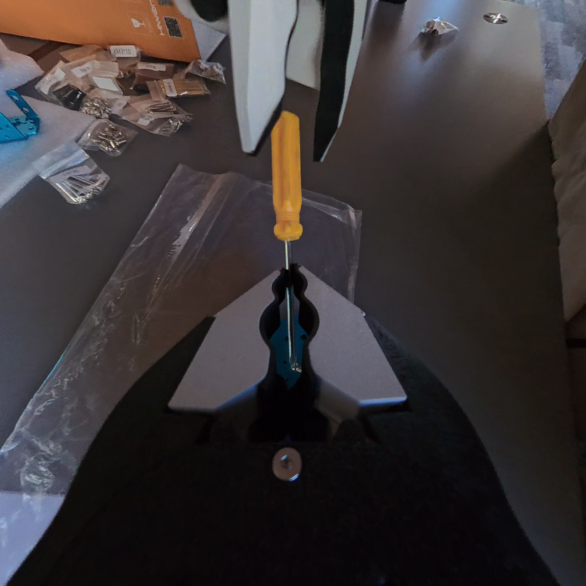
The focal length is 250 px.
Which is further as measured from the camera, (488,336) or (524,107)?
(524,107)

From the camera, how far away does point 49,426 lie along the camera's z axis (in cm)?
13.8

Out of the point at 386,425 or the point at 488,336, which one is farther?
the point at 488,336

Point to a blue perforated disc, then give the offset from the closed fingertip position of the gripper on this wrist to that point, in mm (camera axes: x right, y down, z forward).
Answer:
[283,358], offset (-6, 55, 1)

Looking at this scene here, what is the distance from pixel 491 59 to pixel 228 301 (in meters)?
0.467

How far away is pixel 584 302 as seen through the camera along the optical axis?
0.559 feet

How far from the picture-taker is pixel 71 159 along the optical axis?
8.39 inches

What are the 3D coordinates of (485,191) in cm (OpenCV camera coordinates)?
(17.6, -9.3, 22.5)

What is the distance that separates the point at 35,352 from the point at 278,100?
201 millimetres

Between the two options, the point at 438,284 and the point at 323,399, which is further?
the point at 438,284

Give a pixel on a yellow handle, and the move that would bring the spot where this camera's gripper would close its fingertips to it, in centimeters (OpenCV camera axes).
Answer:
(286, 177), offset (-0.4, -4.8, -1.9)

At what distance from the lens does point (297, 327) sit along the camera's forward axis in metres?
0.161

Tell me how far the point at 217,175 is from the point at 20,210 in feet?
0.521

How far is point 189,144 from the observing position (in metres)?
0.239

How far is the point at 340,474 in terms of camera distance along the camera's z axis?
0.158 ft

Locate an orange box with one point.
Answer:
(79,22)

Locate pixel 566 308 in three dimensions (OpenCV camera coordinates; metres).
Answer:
(0.200, 0.011, 0.180)

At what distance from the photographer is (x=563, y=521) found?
5.04 inches

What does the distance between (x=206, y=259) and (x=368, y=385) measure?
15.4 centimetres

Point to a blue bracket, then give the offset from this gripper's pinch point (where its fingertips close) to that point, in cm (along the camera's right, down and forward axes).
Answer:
(16,123), offset (-26.5, -14.7, 8.2)

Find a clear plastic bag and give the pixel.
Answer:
(190, 285)

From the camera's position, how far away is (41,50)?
0.303m
